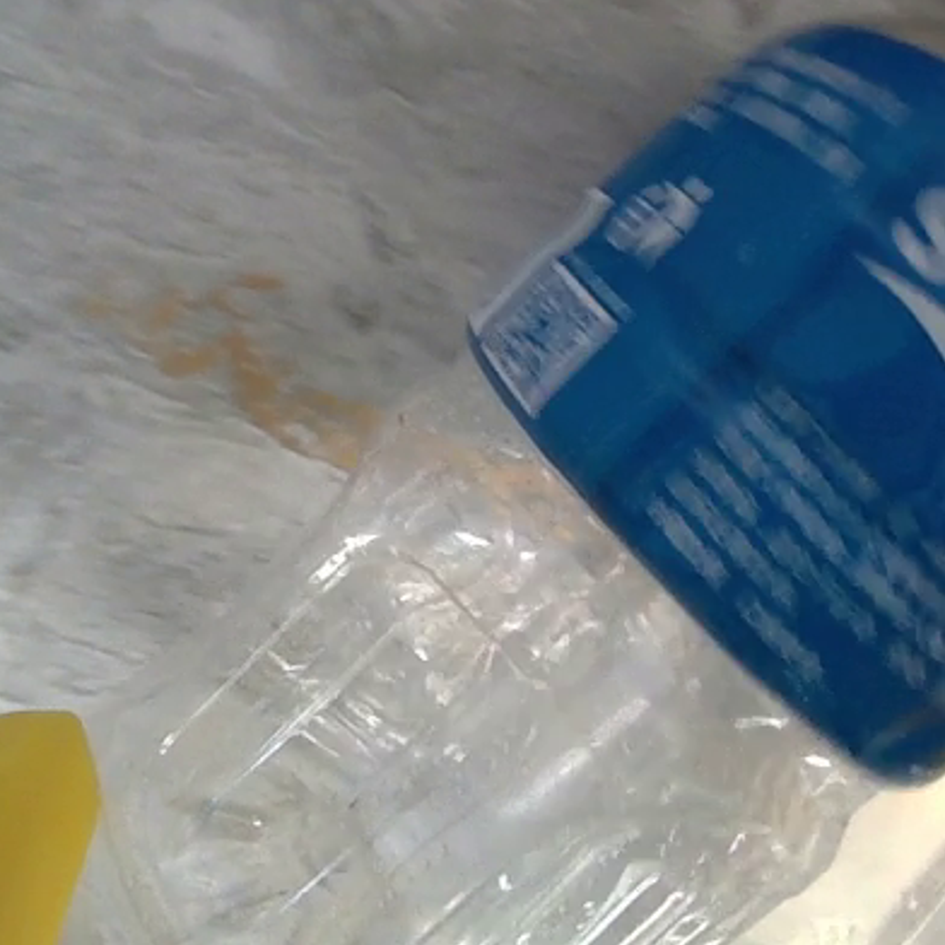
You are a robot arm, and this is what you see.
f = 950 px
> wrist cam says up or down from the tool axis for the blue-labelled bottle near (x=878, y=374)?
Move the hand up.
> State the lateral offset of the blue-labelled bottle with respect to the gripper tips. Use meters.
0.026 meters right or so.
